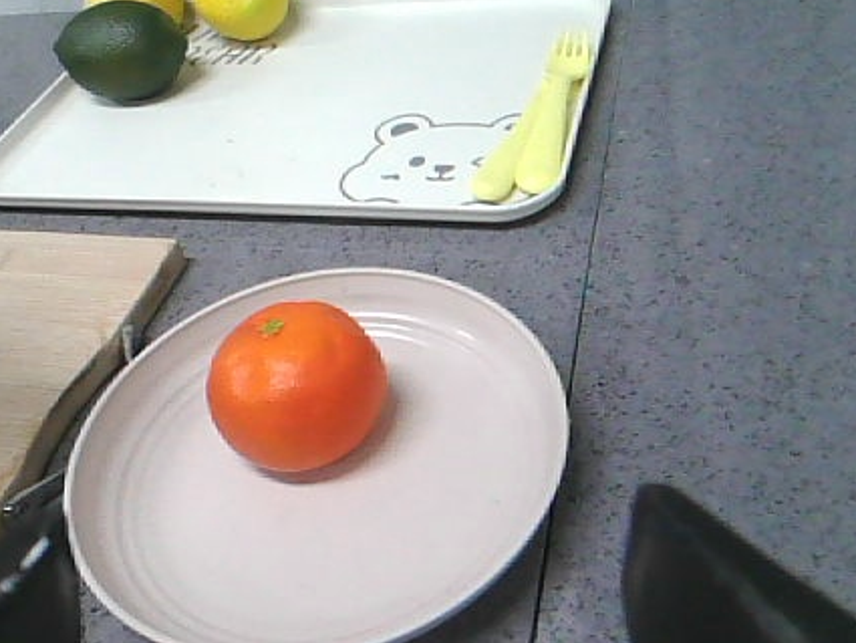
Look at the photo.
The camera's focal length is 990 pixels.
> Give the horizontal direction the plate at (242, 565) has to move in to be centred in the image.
right
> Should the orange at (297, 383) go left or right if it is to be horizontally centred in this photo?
right
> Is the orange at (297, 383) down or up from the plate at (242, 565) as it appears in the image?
up
